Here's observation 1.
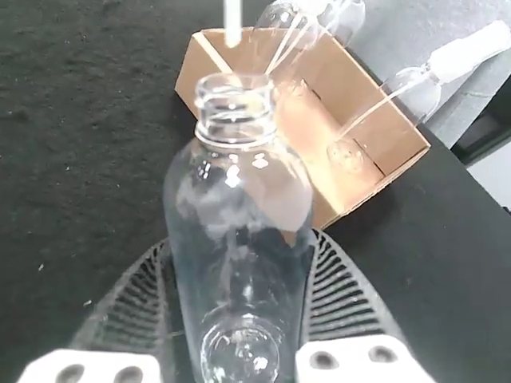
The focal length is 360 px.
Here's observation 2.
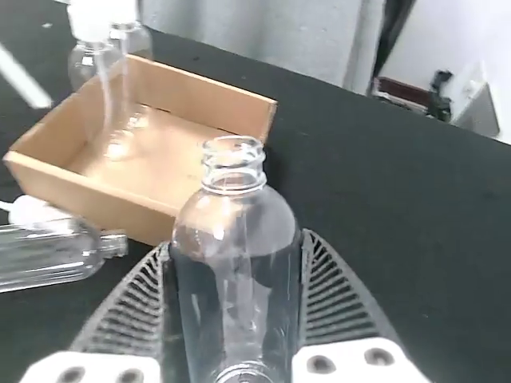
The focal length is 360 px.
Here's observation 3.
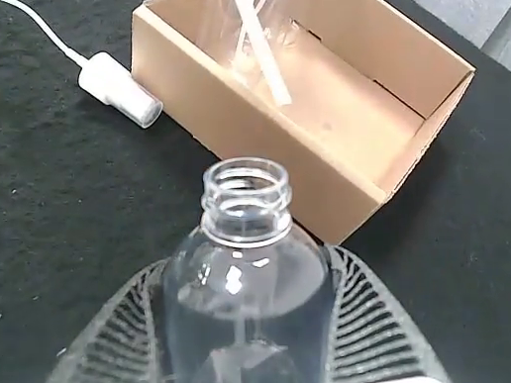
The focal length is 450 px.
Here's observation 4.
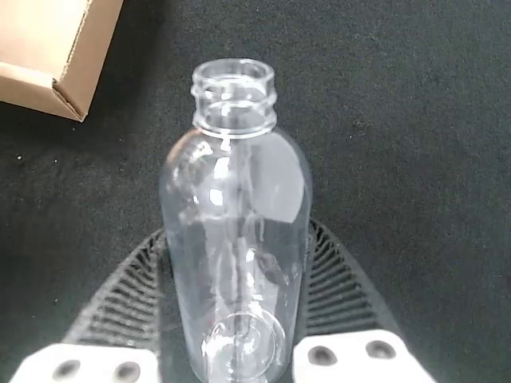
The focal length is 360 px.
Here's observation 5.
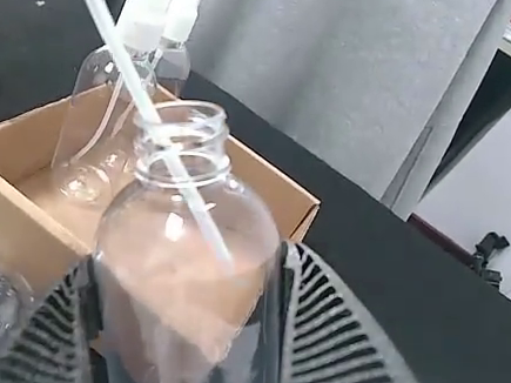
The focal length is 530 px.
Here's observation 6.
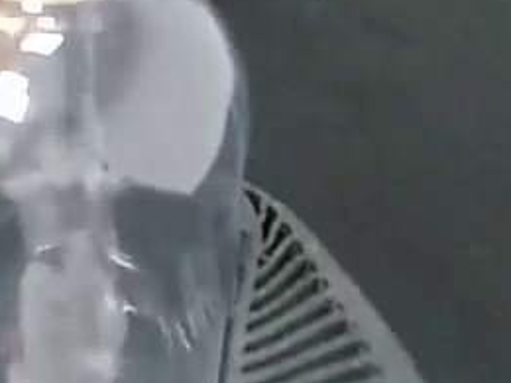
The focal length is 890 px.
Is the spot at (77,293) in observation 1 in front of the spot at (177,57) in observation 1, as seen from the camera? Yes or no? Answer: Yes.
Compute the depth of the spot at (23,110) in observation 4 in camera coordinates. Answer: Roughly 221 mm.
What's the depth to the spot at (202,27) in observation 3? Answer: Depth: 269 mm.
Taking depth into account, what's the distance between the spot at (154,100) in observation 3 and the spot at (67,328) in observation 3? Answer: 121 mm or so.
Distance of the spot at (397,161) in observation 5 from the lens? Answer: Roughly 640 mm.
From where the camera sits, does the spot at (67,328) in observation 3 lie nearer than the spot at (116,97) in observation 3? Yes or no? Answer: Yes.
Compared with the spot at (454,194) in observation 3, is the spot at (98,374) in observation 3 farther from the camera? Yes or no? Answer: No.
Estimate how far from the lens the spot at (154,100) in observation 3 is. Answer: Approximately 243 mm.
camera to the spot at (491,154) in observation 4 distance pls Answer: About 245 mm from the camera.
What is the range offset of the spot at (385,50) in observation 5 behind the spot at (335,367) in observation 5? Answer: 492 mm behind.
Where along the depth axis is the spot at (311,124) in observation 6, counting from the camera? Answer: Maybe 261 mm.
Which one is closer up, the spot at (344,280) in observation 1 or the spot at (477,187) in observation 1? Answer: It looks like the spot at (344,280) in observation 1 is nearer.
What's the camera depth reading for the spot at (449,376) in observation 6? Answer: 245 mm from the camera.
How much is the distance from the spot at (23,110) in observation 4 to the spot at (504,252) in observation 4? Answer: It comes to 316 mm.
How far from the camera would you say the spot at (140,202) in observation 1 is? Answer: Close to 212 mm.
